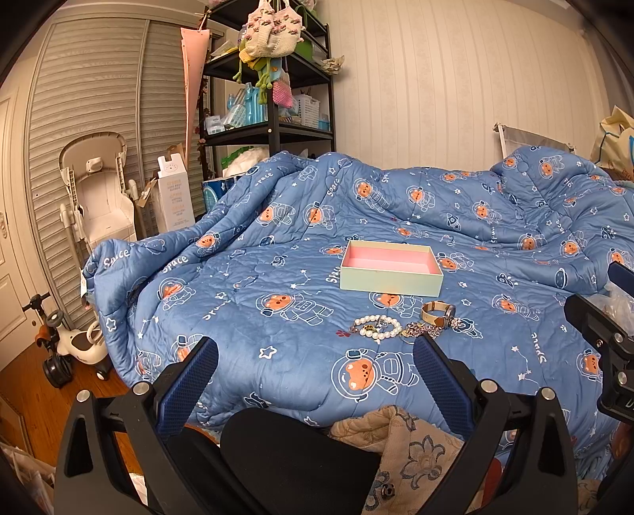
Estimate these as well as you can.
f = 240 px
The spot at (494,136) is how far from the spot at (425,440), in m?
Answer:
approx. 1.72m
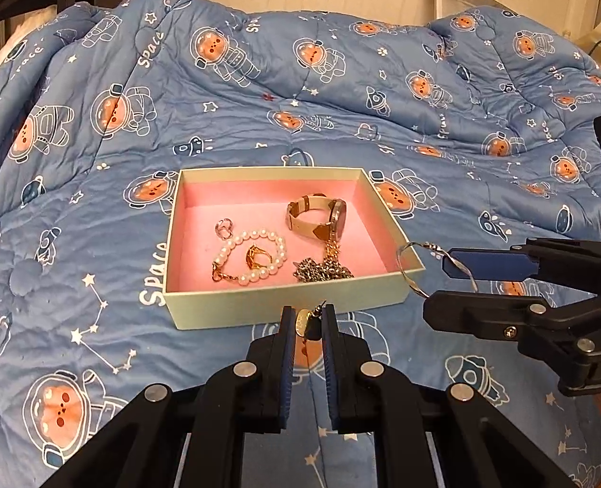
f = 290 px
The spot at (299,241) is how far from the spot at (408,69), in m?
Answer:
approx. 0.50m
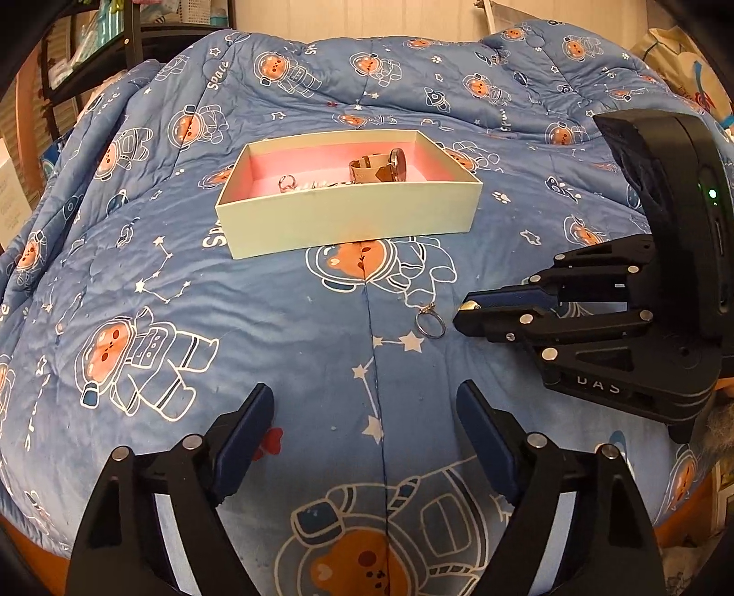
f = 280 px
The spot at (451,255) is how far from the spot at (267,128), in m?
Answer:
approx. 0.40m
